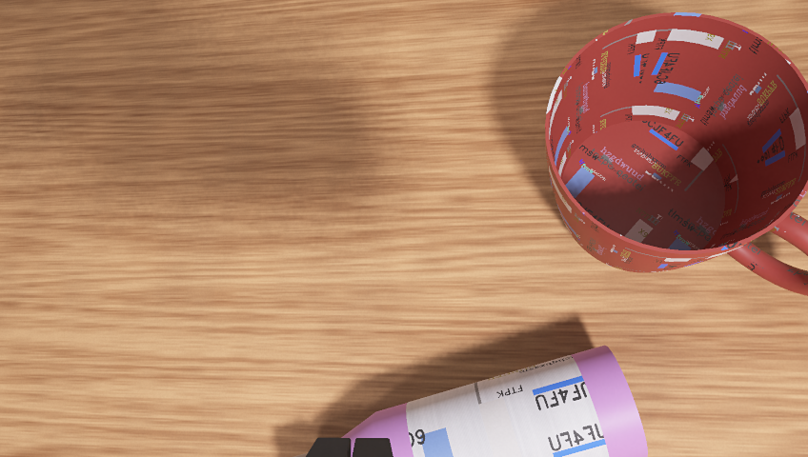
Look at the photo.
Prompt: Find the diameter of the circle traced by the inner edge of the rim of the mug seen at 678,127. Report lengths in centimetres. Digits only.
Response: 9

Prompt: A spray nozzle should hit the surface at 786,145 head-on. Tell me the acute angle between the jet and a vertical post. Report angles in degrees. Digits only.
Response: 84

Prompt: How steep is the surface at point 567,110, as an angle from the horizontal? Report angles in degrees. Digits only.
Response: 83

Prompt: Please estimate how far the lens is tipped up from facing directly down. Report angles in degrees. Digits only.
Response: 18

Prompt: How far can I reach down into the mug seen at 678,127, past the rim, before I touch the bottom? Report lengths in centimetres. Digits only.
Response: 8

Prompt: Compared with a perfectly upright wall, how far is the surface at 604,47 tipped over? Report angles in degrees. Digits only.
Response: 3

